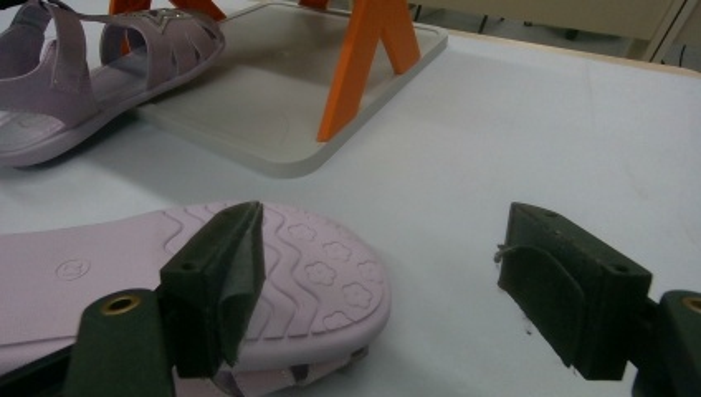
Nearer to camera: the spot at pixel x=653, y=62, or the patterned sole seen at x=273, y=273? Return JSON.

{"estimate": "patterned sole seen at x=273, y=273"}

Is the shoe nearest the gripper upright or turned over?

It is turned over, with its bottom facing up.

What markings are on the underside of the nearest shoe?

It has wavy lines and small flower shapes.

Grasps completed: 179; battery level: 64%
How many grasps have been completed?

179 grasps have been completed.

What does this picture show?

A dark two-jawed gripper is over a white table with a pair of pale pinkish-purple sandals and a light grey tray-like base with orange legs on it.

